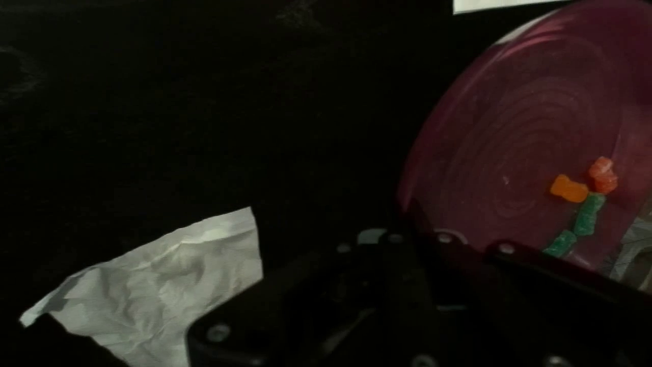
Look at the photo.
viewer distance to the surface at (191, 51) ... 27.6 cm
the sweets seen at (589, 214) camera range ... 23.0 cm
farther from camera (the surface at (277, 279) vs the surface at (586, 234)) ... the surface at (586, 234)
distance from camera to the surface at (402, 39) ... 34.4 cm
